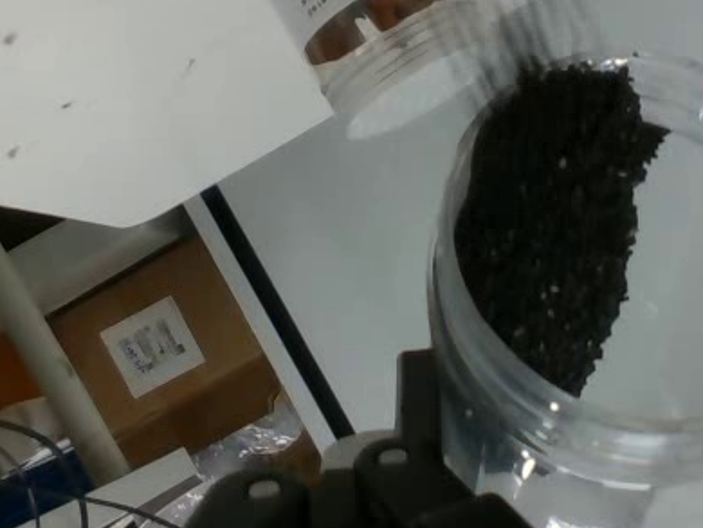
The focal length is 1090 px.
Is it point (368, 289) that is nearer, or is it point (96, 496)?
point (96, 496)

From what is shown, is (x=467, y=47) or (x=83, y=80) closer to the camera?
(x=467, y=47)

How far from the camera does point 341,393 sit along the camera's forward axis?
1.171m

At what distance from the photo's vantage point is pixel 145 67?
567 millimetres

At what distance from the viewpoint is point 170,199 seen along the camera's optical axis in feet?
2.728

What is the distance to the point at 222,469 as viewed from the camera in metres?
1.505

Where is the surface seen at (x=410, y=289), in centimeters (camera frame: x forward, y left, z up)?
(113.4, -6.1, -2.6)

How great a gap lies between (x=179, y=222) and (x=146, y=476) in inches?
14.01

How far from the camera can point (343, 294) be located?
1158 mm

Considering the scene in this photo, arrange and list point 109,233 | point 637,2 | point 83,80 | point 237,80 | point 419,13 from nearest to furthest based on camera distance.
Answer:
point 419,13 → point 83,80 → point 237,80 → point 637,2 → point 109,233

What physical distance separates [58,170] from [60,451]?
25.07 inches

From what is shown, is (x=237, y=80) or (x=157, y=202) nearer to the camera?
(x=237, y=80)

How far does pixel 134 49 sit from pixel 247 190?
25.11 inches

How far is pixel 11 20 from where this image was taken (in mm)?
450

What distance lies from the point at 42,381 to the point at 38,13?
31.03 inches

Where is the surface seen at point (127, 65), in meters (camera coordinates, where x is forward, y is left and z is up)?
(0.553, 0.111, 0.099)

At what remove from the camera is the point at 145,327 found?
1.389m

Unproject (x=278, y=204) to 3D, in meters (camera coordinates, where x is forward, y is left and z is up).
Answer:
(1.168, 0.077, 0.064)

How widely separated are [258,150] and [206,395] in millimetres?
604

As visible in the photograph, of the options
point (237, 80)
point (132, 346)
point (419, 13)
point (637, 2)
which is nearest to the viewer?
point (419, 13)

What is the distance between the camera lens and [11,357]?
127.9 centimetres

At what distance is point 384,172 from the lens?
112.8 centimetres

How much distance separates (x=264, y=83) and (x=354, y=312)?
1.639ft
